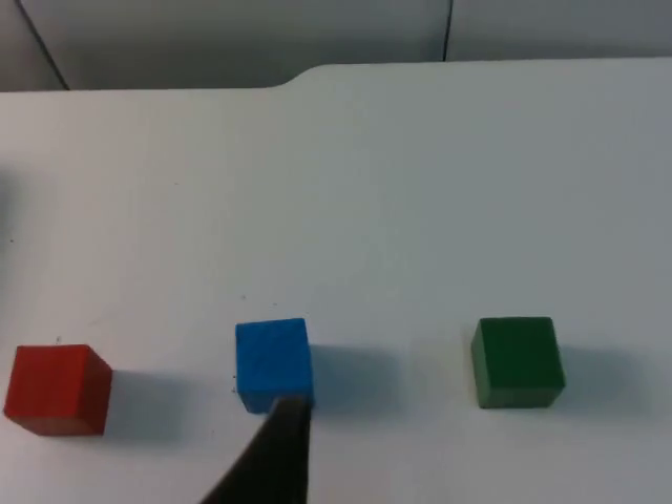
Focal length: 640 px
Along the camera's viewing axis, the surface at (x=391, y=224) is 54.4 cm out.
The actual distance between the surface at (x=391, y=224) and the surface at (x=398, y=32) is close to 22.1 cm.
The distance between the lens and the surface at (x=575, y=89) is 61.4 cm.
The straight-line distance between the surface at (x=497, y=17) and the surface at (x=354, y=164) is 21.1 cm.
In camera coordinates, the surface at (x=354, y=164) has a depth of 57.8 cm.
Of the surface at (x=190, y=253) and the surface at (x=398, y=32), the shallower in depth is the surface at (x=190, y=253).
